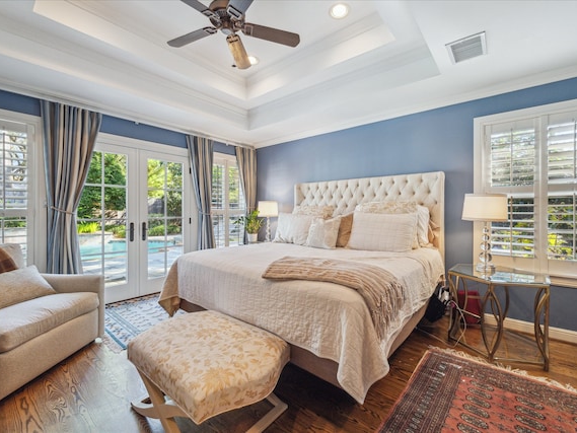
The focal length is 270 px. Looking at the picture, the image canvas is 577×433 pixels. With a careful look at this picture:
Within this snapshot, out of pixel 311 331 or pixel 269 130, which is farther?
pixel 269 130

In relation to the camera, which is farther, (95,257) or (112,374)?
(95,257)

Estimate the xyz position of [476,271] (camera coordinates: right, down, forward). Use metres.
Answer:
(1.71, 0.50, 2.35)

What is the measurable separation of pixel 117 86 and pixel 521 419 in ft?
14.0

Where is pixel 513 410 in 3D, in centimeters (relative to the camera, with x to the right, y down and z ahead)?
(136, 117, 155)

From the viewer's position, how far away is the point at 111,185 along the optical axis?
359 centimetres

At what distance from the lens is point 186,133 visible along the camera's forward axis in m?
4.21

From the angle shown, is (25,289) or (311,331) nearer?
(311,331)

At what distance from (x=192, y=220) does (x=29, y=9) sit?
2.83m

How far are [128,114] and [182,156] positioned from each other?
0.90 metres

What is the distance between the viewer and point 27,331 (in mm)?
1891

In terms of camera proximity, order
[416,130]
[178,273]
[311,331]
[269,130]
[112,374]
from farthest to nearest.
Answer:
[269,130] → [416,130] → [178,273] → [112,374] → [311,331]

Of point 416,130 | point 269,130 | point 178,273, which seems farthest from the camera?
point 269,130

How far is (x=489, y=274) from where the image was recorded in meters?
2.25

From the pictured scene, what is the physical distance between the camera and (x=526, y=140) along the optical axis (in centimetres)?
257

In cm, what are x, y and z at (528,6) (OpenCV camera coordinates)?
(159, -138, 168)

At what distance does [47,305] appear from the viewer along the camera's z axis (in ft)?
7.03

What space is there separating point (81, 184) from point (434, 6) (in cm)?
384

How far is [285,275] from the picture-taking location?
1775 millimetres

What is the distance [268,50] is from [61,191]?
2786mm

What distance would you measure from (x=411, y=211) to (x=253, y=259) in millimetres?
1845

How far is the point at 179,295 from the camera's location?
268 cm

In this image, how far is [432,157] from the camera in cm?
313
